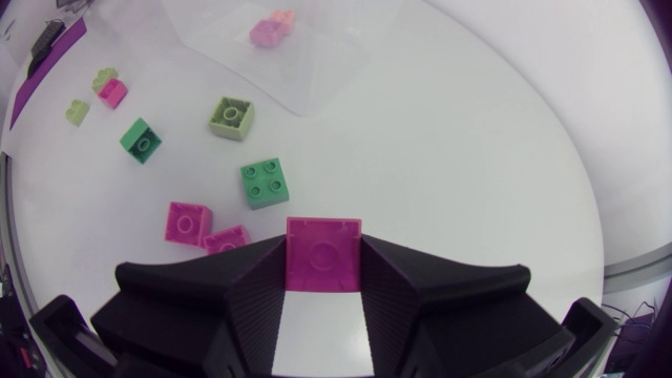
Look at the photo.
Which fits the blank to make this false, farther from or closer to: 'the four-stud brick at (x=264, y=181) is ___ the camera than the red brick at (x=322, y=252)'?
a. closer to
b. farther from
a
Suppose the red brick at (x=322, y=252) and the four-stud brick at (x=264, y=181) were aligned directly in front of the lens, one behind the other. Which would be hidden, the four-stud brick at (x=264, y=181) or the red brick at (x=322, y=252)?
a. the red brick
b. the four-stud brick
b
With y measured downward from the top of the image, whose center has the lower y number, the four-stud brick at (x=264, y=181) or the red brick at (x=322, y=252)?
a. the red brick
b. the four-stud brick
b
